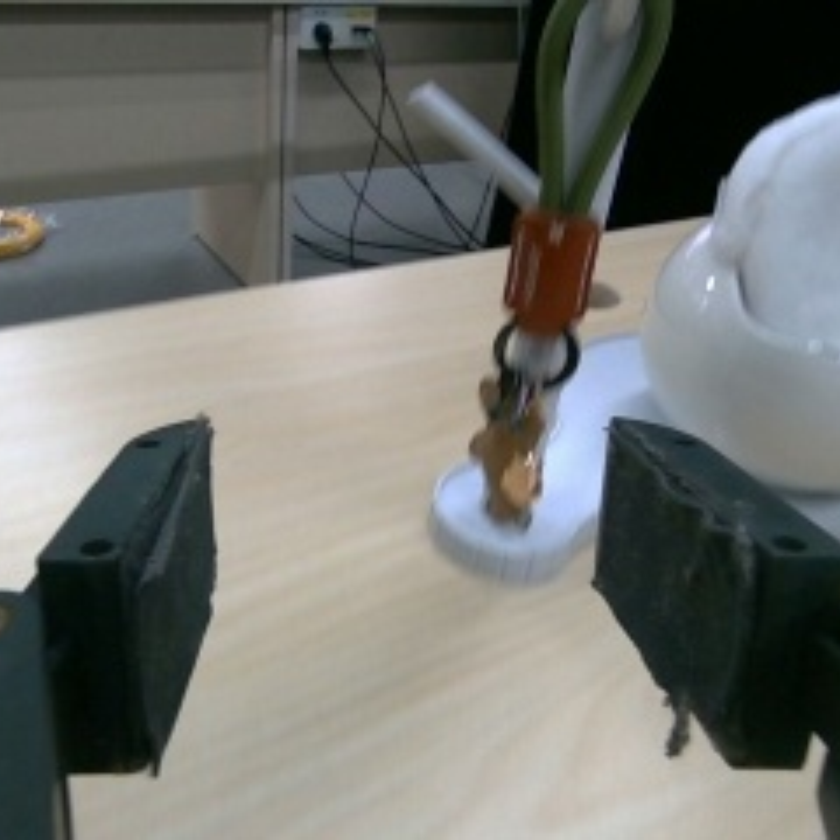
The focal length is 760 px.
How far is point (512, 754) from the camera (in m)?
0.228
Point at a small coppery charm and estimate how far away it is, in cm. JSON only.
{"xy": [505, 442], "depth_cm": 26.7}
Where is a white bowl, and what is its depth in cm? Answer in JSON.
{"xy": [764, 393], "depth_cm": 27.9}
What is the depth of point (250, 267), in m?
1.774
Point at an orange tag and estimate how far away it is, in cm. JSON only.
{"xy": [554, 246], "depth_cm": 22.6}
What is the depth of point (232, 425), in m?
0.356
